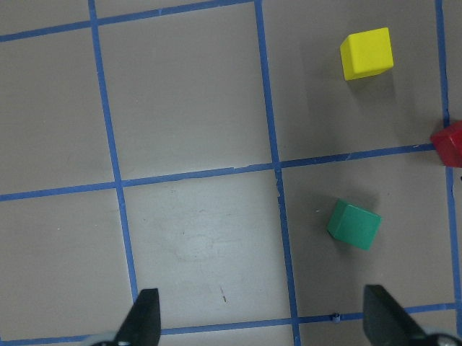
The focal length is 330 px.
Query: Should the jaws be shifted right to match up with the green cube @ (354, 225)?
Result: yes
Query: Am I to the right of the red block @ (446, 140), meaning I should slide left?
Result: no
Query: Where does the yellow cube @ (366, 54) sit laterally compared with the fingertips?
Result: 15.5 cm right
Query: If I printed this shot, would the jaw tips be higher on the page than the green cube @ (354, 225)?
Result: no
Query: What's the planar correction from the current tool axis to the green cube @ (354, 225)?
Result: 14.9 cm right / 4.1 cm down
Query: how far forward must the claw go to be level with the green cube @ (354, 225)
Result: about 28.2 cm
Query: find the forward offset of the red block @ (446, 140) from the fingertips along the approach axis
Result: about 28.2 cm
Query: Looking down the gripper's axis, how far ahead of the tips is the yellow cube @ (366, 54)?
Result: about 27.9 cm
